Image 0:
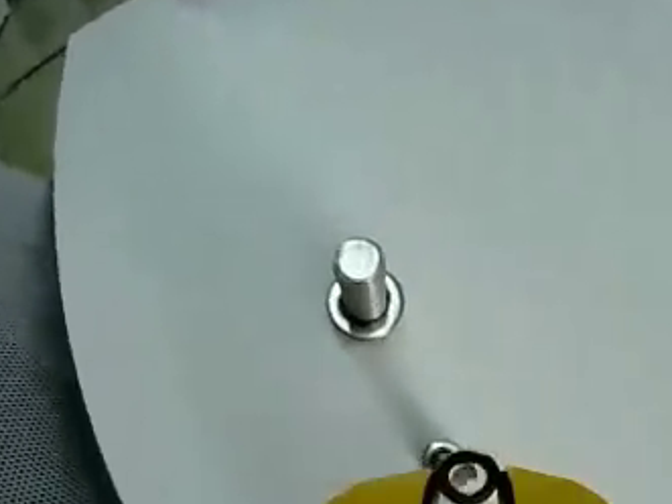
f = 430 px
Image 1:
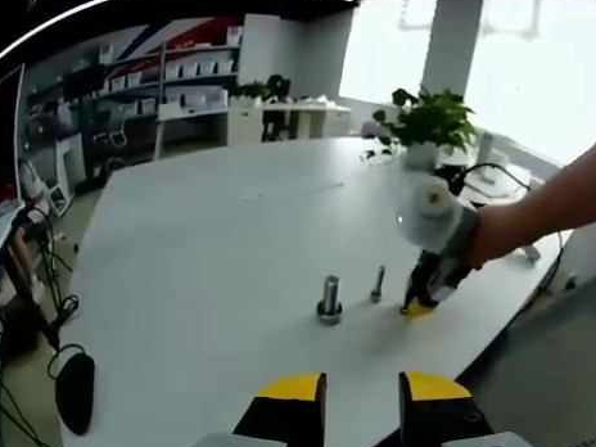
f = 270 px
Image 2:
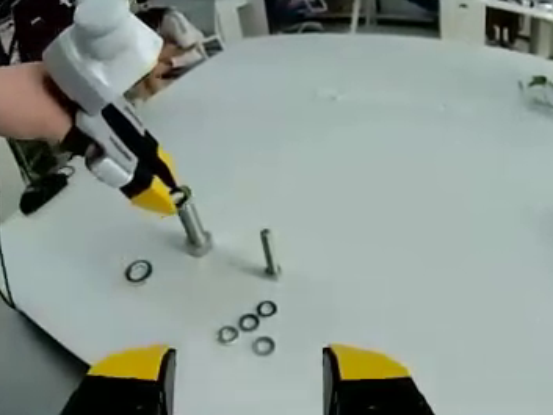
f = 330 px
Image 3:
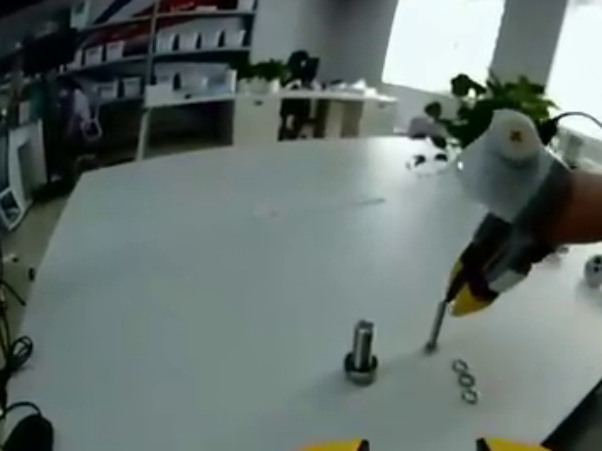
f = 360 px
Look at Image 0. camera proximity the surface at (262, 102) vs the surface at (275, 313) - the surface at (275, 313)
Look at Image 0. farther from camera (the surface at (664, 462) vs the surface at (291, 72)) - the surface at (291, 72)
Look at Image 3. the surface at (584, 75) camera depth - 1991 mm
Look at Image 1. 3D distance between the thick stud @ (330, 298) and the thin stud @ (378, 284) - 91 mm
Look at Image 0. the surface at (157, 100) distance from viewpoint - 299 mm
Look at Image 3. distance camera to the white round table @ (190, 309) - 449 mm
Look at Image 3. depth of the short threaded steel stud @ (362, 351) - 325 mm
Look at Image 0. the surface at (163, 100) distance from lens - 298 mm
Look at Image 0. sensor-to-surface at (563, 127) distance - 250 mm
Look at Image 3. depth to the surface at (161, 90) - 2673 mm
